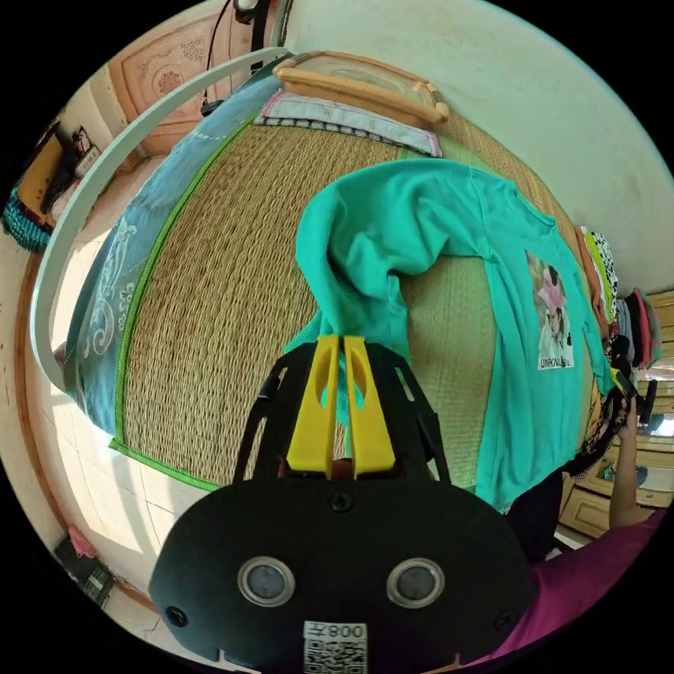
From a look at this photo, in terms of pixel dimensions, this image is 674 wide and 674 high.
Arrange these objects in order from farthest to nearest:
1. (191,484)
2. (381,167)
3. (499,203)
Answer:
(499,203)
(381,167)
(191,484)

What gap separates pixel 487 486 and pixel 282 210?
0.504 meters

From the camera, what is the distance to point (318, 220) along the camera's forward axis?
19.5 centimetres

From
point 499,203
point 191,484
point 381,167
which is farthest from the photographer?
point 499,203

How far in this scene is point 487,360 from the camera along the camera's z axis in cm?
26.5

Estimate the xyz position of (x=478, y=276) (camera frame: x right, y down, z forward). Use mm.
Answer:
(229, -101, 281)

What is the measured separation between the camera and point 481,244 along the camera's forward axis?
264mm

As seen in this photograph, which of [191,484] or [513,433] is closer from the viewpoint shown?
[191,484]

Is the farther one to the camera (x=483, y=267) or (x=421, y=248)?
(x=483, y=267)

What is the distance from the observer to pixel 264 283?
217mm

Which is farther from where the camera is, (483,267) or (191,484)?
(483,267)

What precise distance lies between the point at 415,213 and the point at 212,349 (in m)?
0.303

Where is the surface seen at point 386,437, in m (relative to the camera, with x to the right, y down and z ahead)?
(0.017, 0.036, 0.067)

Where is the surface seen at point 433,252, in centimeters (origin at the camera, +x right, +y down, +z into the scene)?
(12.1, -10.8, 23.4)

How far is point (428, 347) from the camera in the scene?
9.73 inches

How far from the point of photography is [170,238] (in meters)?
0.193

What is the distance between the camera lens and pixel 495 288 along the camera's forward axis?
10.56 inches

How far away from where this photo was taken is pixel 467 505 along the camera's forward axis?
40mm

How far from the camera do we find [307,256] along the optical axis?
20.4 cm

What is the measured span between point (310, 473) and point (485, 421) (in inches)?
12.37

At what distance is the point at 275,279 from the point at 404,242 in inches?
6.21

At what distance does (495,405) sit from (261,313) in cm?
35.7

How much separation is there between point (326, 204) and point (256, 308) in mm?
134
